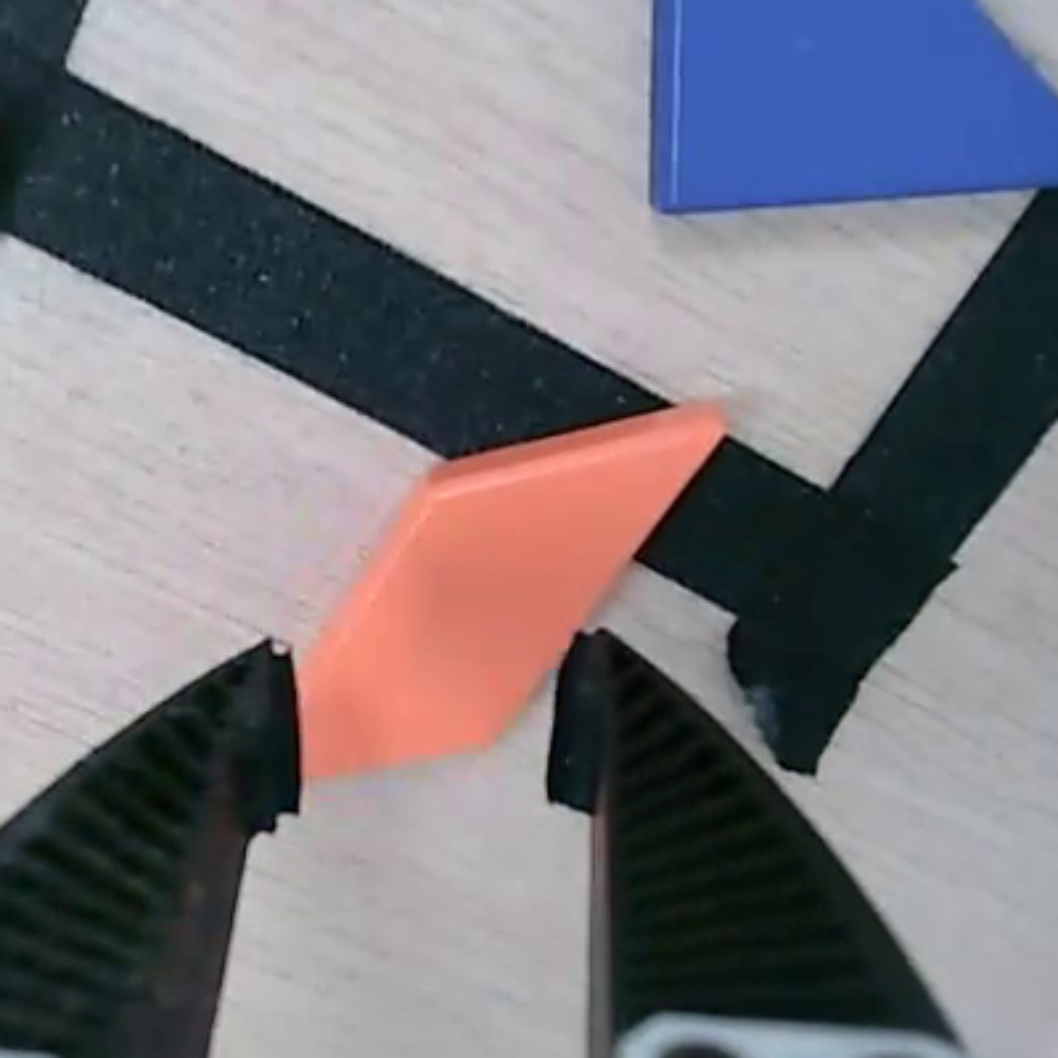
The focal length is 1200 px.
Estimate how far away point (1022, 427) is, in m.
0.141
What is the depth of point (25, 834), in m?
0.100
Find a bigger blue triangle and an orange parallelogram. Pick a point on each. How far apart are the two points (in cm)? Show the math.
Bigger blue triangle: at (826, 38), depth ≈ 11.9 cm
Orange parallelogram: at (493, 585), depth ≈ 14.3 cm
Difference across the image ≈ 6.3 cm
Depth difference = 14.3 - 11.9 = 2.4 cm
Distance = √(difference across the image² + depth difference²) = √(6.3² + 2.4²) = 6.7 cm
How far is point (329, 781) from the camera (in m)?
0.160
